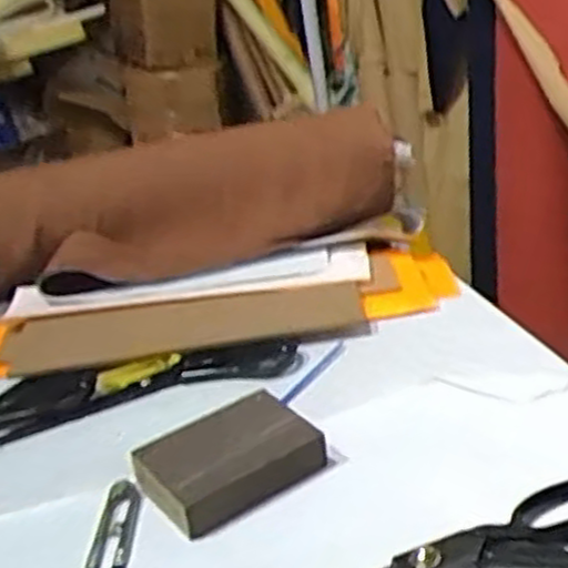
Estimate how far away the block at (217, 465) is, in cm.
52.4
